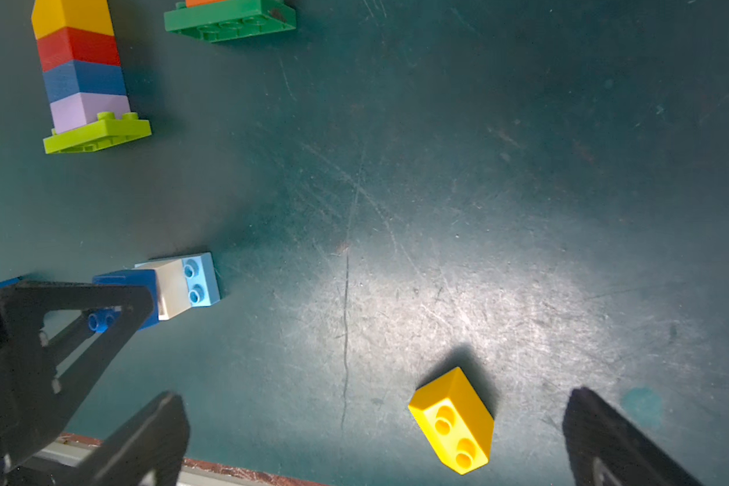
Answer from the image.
Please report the left/right offset of the yellow brick at (x=449, y=410) from the gripper. [inches] Number only. Use signs: + is right.
1.5
1 inch forward along the gripper axis — would that still leave it short of the yellow brick at (x=449, y=410)? Yes or no?
Yes.
